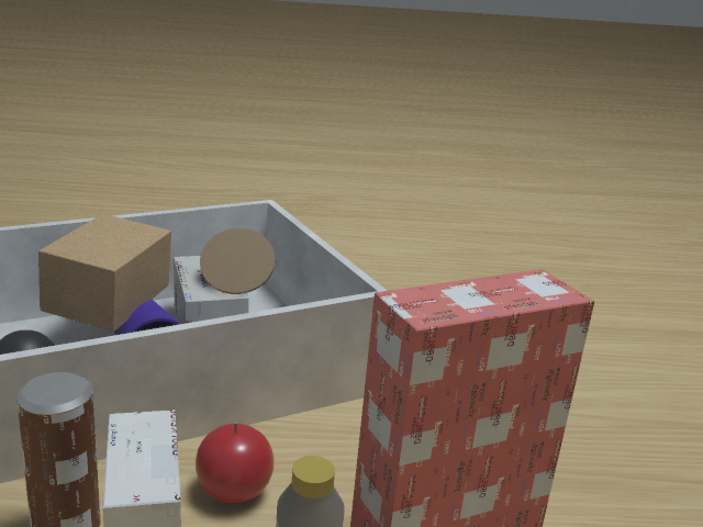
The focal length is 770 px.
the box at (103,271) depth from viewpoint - 75.1 cm
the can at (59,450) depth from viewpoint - 55.0 cm
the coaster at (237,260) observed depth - 87.5 cm
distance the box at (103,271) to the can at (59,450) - 24.0 cm
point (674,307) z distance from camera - 110.1 cm
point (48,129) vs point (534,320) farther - point (48,129)
